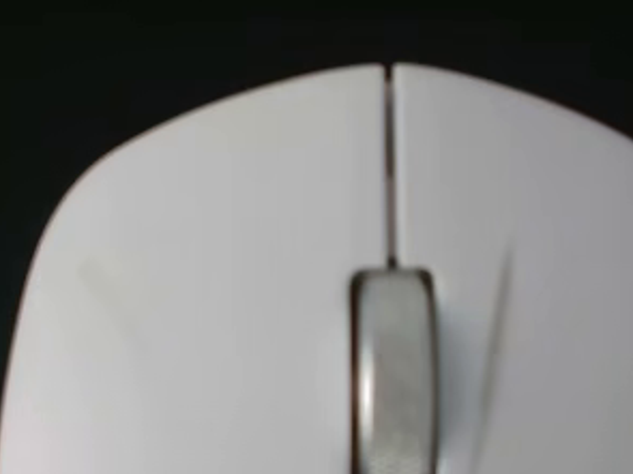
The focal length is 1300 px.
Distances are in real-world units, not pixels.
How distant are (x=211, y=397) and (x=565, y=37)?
0.106 metres

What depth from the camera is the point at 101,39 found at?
18.4 cm

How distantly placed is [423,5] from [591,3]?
0.074ft

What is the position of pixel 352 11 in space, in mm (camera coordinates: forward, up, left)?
(182, 31, -5)

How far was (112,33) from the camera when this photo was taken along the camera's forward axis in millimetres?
184

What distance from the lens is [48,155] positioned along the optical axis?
0.186 metres

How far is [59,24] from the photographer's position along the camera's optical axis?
18.4cm

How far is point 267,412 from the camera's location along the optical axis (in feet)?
0.298

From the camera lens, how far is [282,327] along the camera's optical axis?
0.092 meters

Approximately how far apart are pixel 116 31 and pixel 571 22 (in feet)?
0.205

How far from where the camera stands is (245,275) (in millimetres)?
94

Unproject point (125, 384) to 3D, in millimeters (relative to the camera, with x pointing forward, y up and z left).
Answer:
(93, -11, 14)

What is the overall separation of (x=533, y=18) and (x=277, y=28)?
0.115 ft

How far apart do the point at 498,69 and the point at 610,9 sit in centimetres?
1.7

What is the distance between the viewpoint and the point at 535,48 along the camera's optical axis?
0.596 ft

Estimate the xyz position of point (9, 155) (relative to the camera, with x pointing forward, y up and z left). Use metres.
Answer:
(0.186, 0.011, 0.043)

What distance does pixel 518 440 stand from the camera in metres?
0.091
